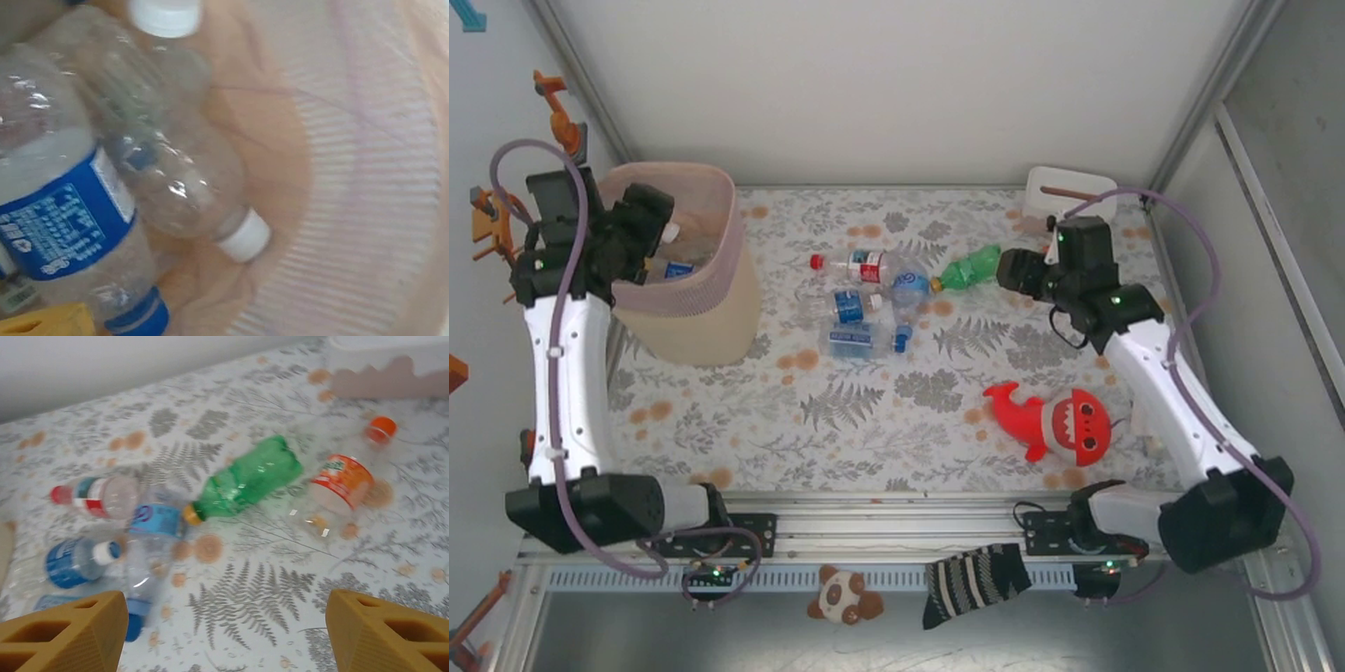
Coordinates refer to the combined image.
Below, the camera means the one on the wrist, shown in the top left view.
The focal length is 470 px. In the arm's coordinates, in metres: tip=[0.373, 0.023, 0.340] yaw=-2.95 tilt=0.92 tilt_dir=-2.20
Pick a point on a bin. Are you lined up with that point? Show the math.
Bin: at (372, 160)
Where the gripper would land if it went straight down: (54, 268)
Gap right in the image ≈ 0.157 m
Gap up in the image ≈ 0.050 m
Image right, in the arm's axes = (cos(yaw), sin(yaw)) = (cos(-2.95), sin(-2.95)) = (-0.982, -0.190)
Image up, in the arm's axes = (-sin(yaw), cos(yaw)) = (0.190, -0.982)
Move = gap right × image right + gap up × image up = 0.157 × (-0.982, -0.190) + 0.050 × (0.190, -0.982) = (-0.145, -0.079) m
Goal = tip + move = (0.373, 0.023) + (-0.145, -0.079) = (0.228, -0.056) m
Length of the move = √((-0.145)² + (-0.079)²) = 0.165 m
Lined up (within 0.02 m)? 0.165 ≥ 0.02, so no
